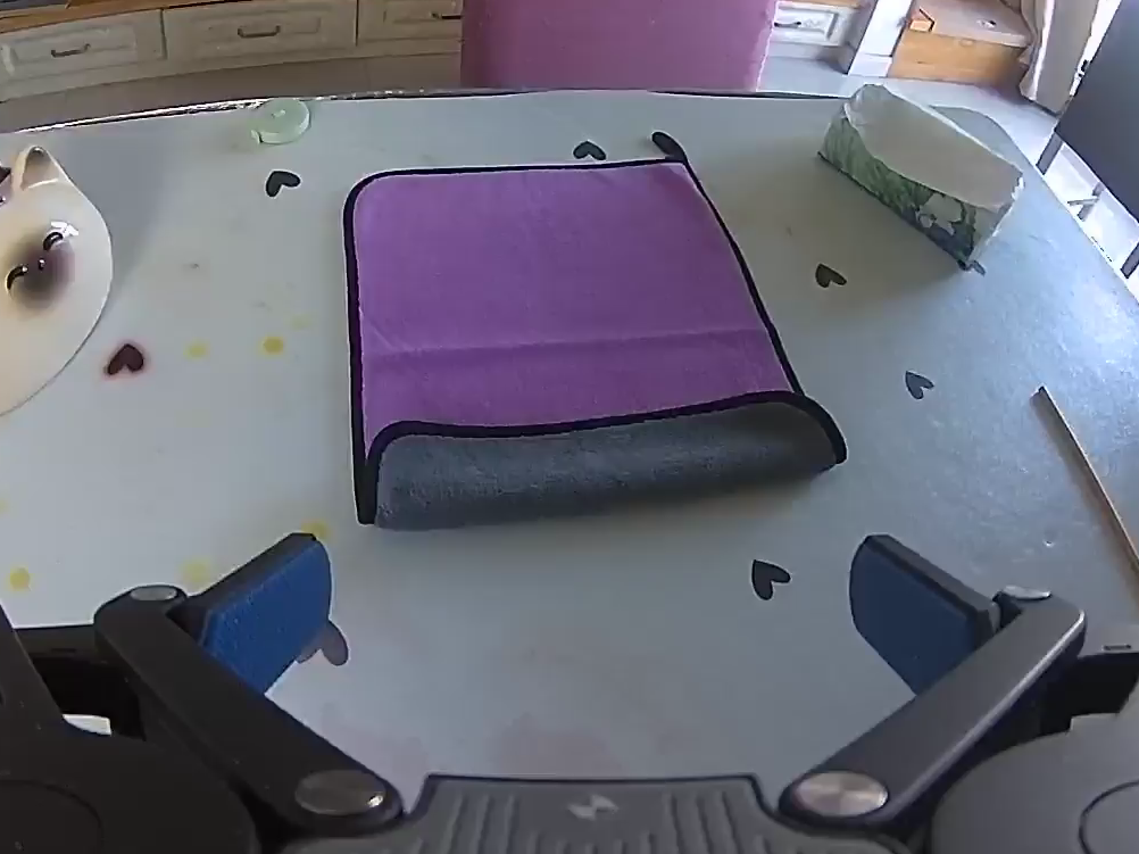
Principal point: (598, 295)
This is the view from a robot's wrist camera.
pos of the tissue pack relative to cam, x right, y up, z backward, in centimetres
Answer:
(28.2, 13.7, -67.6)
